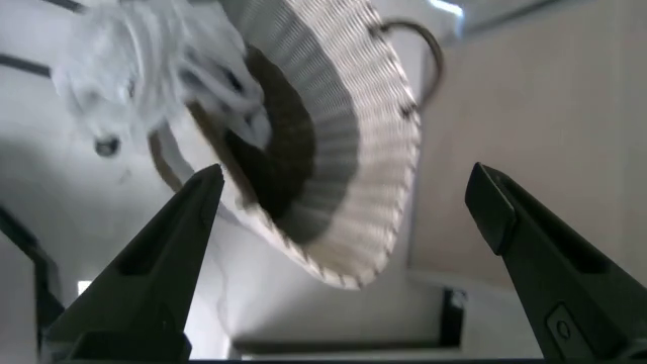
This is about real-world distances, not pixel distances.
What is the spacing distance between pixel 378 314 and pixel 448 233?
34.0cm

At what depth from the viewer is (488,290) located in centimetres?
89.1

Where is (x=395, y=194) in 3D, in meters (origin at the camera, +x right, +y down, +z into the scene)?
(0.114, 0.020, 0.504)

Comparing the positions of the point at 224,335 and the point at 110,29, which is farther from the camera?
the point at 224,335

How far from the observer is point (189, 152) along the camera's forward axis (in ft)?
1.325

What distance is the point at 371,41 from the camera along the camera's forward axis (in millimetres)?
496

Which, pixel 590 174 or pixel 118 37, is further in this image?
pixel 590 174

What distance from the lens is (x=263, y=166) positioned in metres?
0.795

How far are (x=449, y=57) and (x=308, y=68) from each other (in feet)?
2.325

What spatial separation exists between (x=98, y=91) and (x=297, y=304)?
2.459ft

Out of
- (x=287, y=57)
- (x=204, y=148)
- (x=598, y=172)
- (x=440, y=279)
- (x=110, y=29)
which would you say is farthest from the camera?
(x=440, y=279)

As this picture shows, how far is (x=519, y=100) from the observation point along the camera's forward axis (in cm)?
91.9

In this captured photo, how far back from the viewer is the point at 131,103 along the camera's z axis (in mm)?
277

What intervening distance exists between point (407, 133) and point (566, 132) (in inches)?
22.46

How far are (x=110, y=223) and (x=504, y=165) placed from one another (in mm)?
990

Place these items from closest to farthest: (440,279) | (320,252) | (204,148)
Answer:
1. (204,148)
2. (320,252)
3. (440,279)

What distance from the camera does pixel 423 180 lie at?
111.6 centimetres

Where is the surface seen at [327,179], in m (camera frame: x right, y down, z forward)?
(0.011, -0.005, 0.676)

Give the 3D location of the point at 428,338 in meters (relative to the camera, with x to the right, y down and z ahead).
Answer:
(0.375, 0.553, 1.144)

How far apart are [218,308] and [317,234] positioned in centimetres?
36.2

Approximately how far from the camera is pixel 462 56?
108.7cm

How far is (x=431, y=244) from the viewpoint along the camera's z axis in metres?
1.054

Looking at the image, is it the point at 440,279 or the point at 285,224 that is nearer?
the point at 285,224
